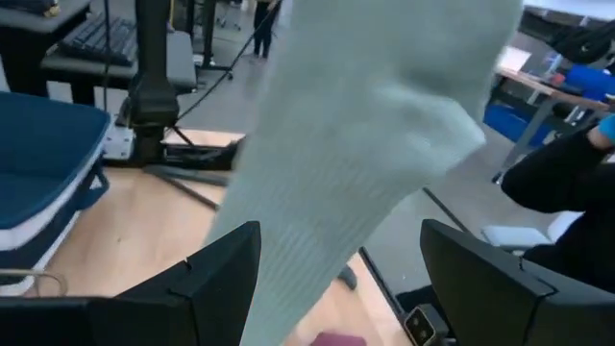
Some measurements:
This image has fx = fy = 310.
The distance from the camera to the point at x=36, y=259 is 34.5 cm.
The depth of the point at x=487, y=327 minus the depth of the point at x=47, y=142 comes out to -41.2 cm.
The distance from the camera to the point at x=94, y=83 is 79.1 cm.
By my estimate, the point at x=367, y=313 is 46.2 cm from the camera.
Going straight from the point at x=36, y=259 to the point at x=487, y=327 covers 44.7 cm.
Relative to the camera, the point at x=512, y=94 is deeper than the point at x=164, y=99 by 286.8 cm.
